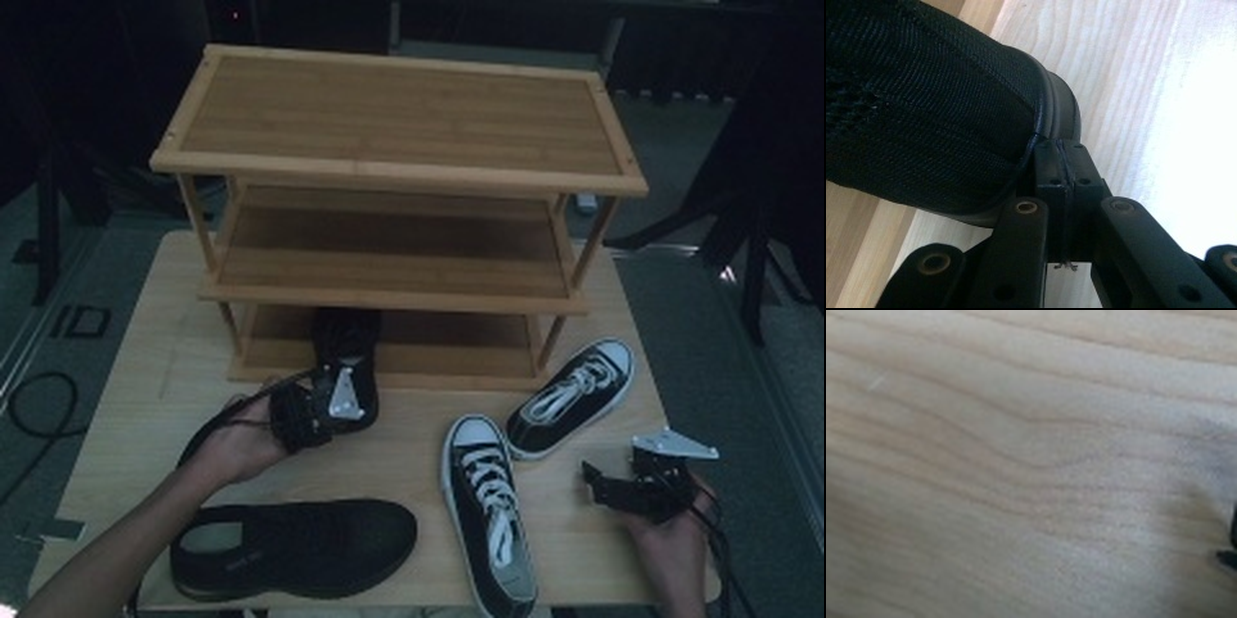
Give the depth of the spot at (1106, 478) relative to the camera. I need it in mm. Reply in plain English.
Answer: Looks like 110 mm.
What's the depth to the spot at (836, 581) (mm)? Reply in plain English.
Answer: Approximately 97 mm.
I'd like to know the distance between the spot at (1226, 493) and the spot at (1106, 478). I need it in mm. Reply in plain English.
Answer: Looks like 20 mm.
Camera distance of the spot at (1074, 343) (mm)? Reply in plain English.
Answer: 120 mm, roughly.
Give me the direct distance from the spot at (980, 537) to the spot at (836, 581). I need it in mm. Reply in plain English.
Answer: They're about 24 mm apart.
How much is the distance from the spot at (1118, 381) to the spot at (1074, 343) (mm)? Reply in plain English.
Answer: roughly 11 mm
